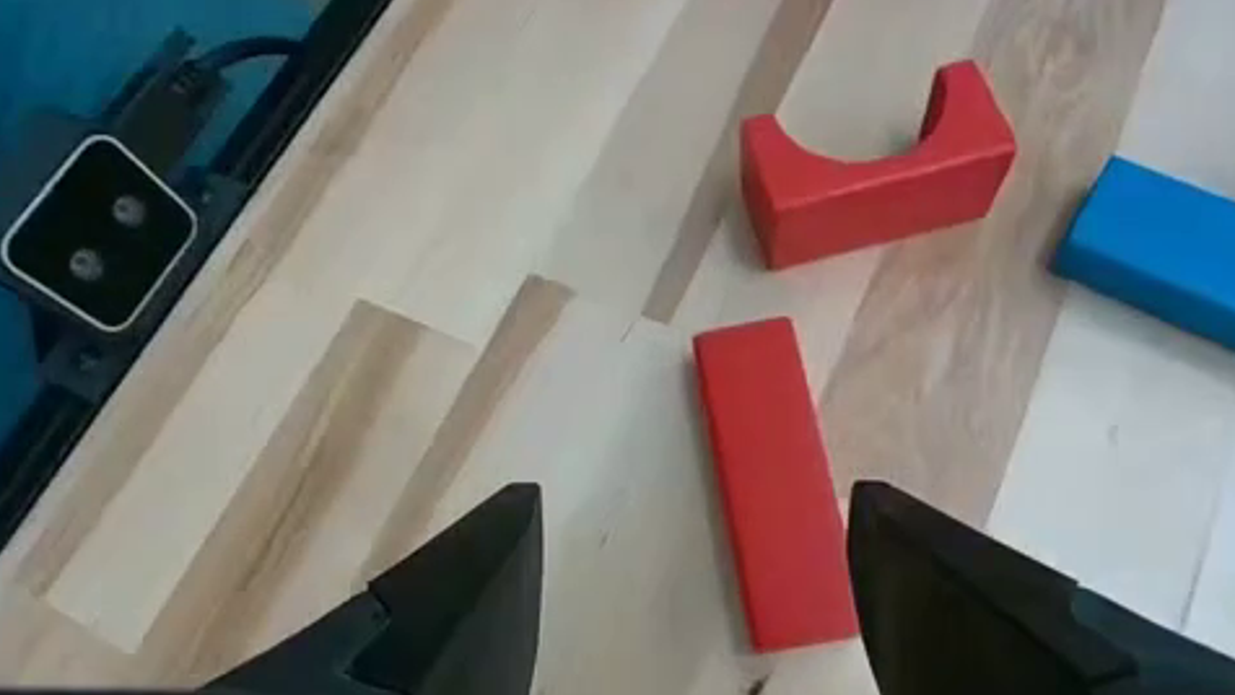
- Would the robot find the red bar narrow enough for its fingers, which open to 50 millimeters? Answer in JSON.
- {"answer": true}
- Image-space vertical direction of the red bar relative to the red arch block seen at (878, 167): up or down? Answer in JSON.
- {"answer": "down"}
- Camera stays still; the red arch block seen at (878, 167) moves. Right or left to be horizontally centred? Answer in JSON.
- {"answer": "left"}
